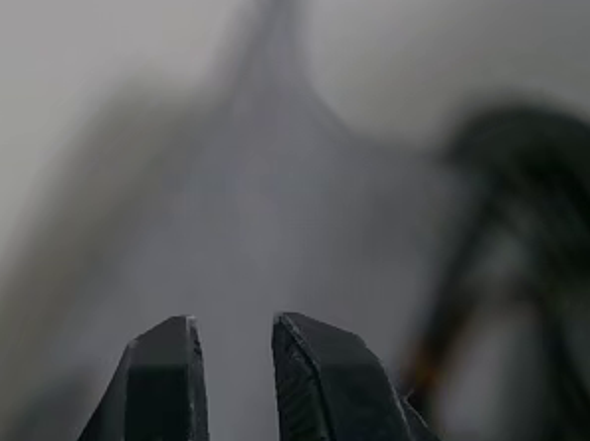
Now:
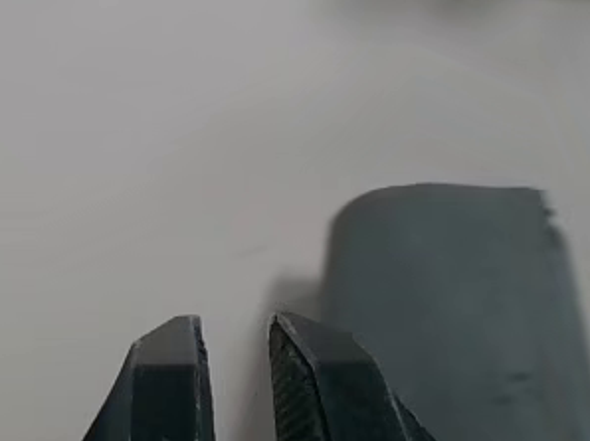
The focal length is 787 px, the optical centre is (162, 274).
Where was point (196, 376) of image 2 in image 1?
on the gripper
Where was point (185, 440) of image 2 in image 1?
on the gripper
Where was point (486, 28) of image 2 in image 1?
out of view
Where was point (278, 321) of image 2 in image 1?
on the gripper
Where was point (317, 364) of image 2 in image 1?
on the gripper
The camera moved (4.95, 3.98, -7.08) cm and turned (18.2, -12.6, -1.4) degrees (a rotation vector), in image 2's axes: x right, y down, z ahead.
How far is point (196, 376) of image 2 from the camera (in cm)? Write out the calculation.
Match in image 1: it moves with the camera, so can't triangulate
Depth ~ 7.8 cm
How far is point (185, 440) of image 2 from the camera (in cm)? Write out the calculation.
Match in image 1: it moves with the camera, so can't triangulate
Depth ~ 7.0 cm
